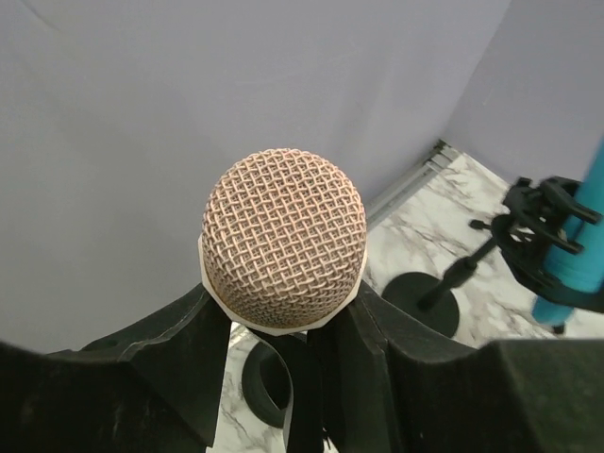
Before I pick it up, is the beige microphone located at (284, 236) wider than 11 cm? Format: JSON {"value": false}
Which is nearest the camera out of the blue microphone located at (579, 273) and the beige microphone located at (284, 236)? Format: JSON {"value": "beige microphone"}
